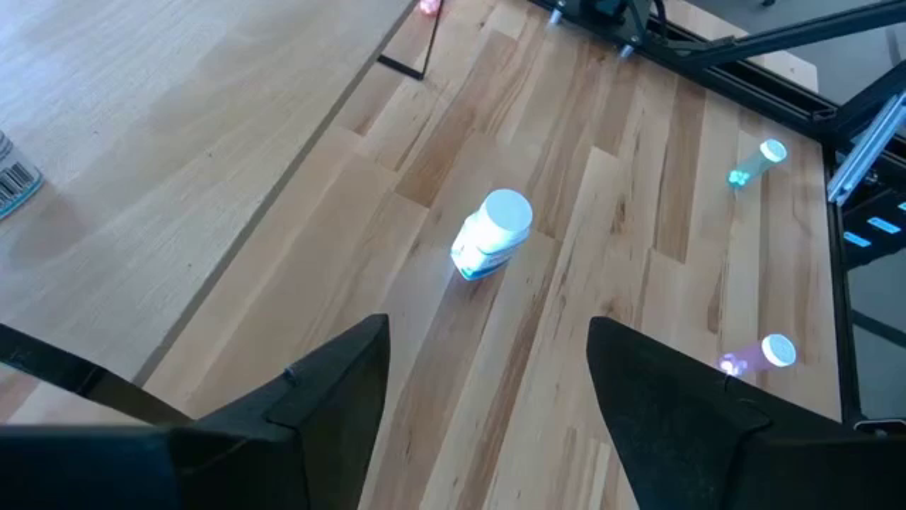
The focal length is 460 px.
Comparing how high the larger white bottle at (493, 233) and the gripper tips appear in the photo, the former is higher.
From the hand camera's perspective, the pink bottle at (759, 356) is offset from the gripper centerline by 0.157 m down.
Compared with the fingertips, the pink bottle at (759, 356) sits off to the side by 0.250 m right.
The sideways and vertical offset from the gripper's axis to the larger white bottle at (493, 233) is 0.017 m right and 0.044 m down.
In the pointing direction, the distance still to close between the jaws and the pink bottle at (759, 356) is 0.244 m.
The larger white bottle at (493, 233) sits 0.240 m from the gripper's fingertips.
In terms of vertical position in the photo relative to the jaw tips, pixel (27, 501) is further down.
